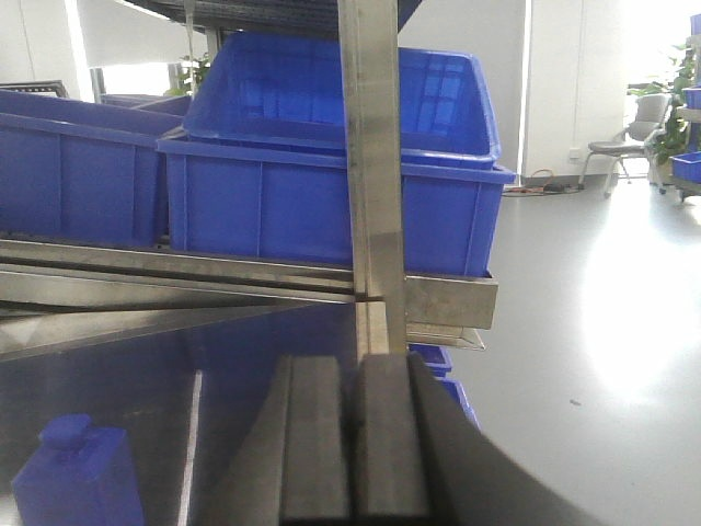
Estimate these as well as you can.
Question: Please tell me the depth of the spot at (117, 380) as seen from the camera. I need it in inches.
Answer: I'd estimate 20 inches.

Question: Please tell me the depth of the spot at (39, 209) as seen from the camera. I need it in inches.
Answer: I'd estimate 30 inches.

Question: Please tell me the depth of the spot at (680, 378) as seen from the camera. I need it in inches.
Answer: I'd estimate 68 inches.

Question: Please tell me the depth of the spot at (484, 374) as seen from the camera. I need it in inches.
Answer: I'd estimate 72 inches.

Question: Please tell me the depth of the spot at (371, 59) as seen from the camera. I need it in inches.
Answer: I'd estimate 24 inches.

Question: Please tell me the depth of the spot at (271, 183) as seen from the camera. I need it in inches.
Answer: I'd estimate 28 inches.

